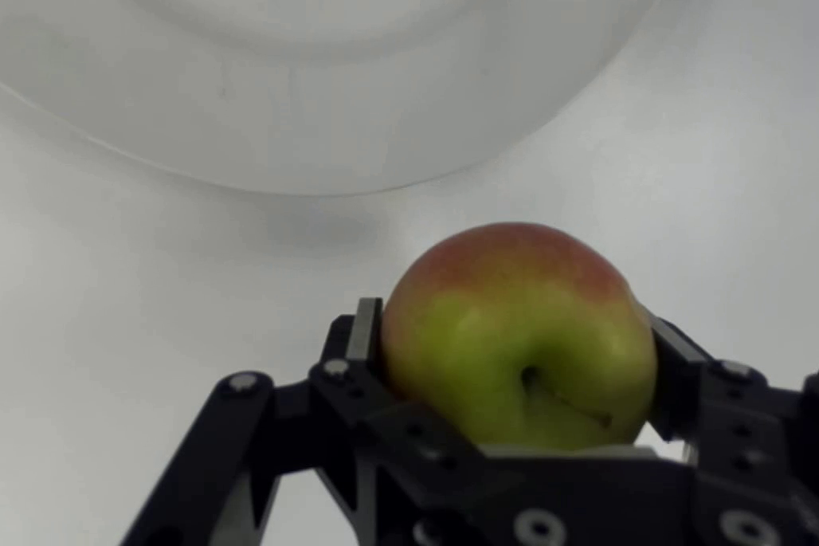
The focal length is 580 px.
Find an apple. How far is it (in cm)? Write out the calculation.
Pixel: (515, 331)
Edges: (382, 336), (652, 336)
Apparent size = 652 − 382 = 270 px
Actual size ≈ 6.1 cm
Distance = focal length × actual size ÷ apparent size = 580 × 6.1 ÷ 270 = 13.1 cm
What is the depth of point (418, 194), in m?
0.22
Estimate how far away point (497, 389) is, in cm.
12.4
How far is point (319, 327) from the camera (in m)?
0.22
